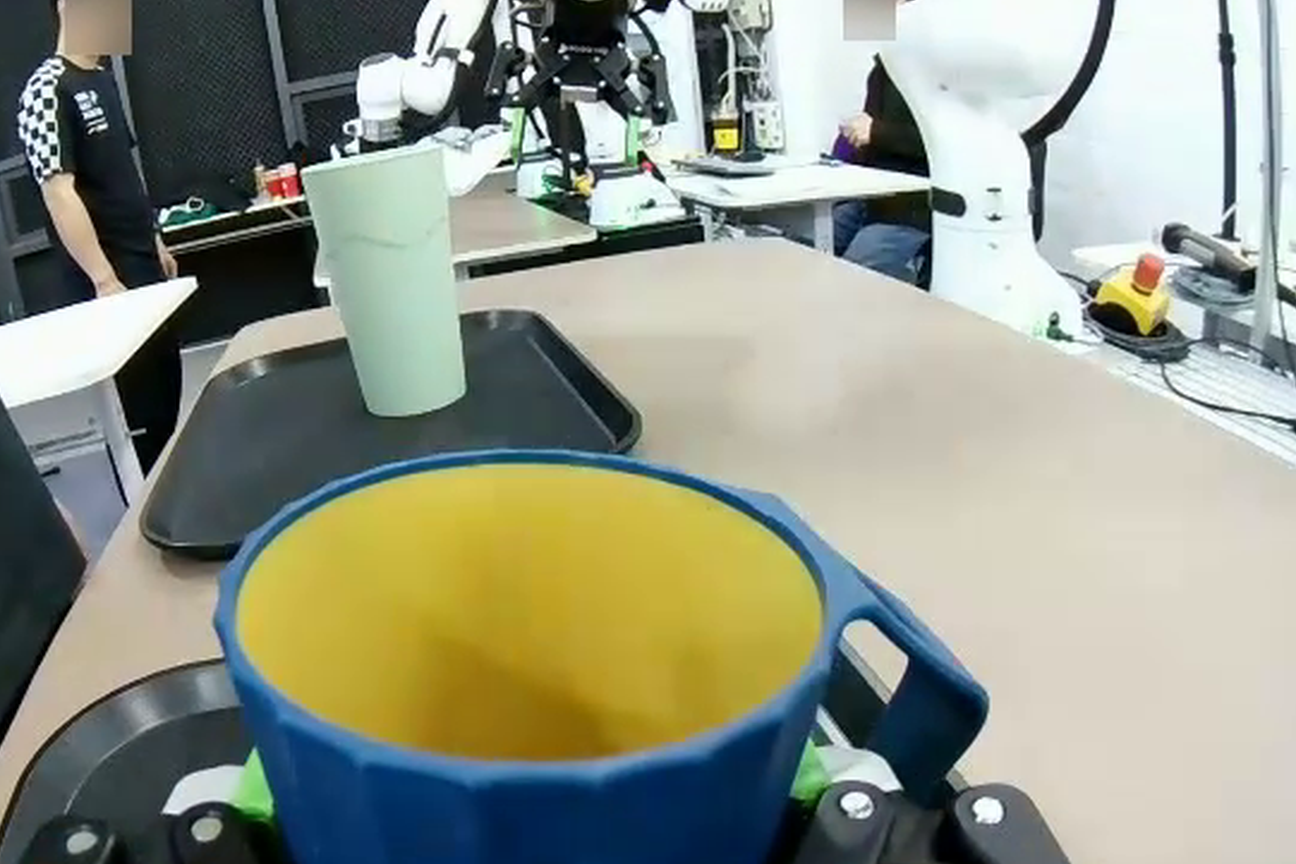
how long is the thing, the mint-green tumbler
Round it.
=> 16 cm
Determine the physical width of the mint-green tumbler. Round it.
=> 8 cm
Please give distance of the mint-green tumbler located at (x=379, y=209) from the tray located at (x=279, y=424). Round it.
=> 16 cm
